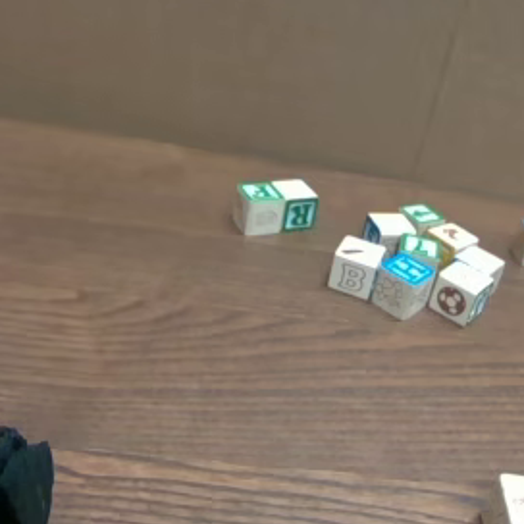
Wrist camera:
**i wonder if the green-faced cube at (x=261, y=201) is wider than 18 millimeters
Return JSON.**
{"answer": true}

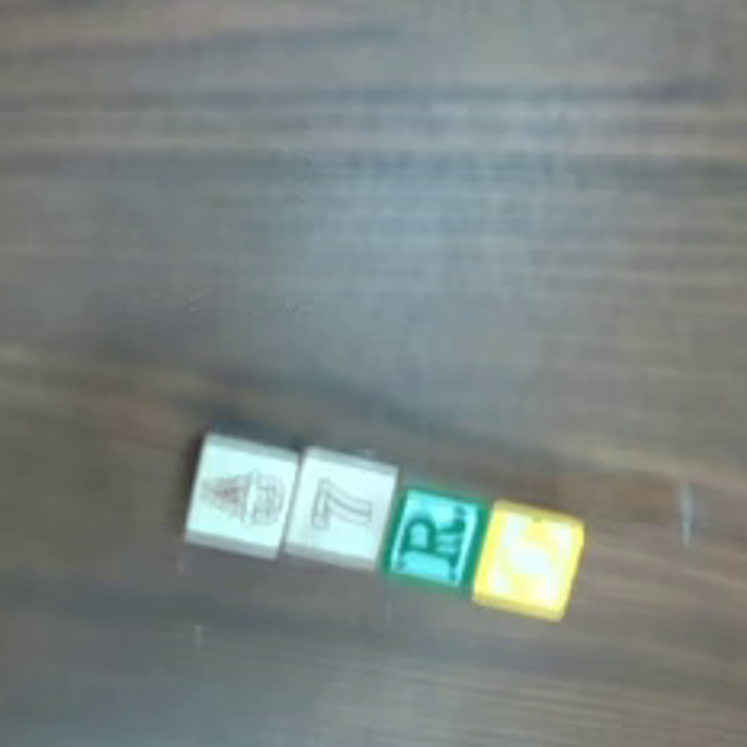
**i wonder if the small cube at (x=245, y=472) is wider than 40 millimeters
Return JSON.**
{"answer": false}

